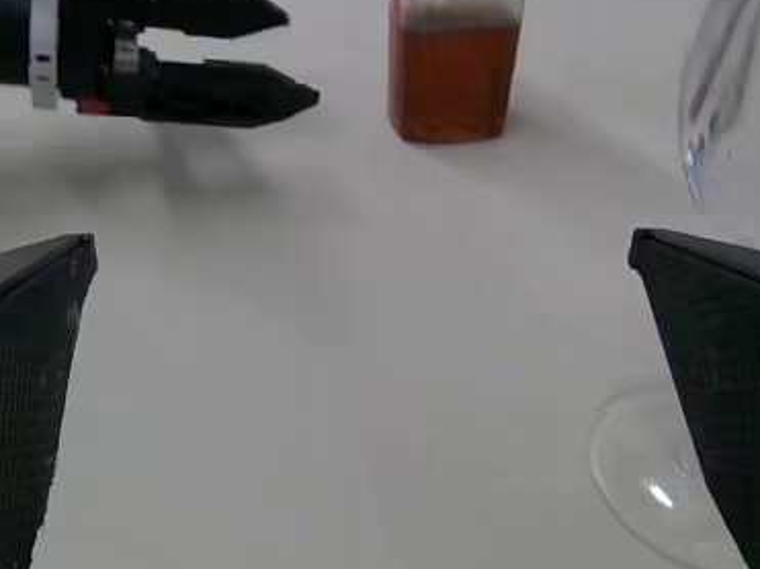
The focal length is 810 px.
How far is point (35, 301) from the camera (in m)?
0.083
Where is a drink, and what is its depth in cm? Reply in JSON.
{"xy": [451, 54], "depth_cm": 38.9}
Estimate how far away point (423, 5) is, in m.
0.375
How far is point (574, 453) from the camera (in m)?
0.254
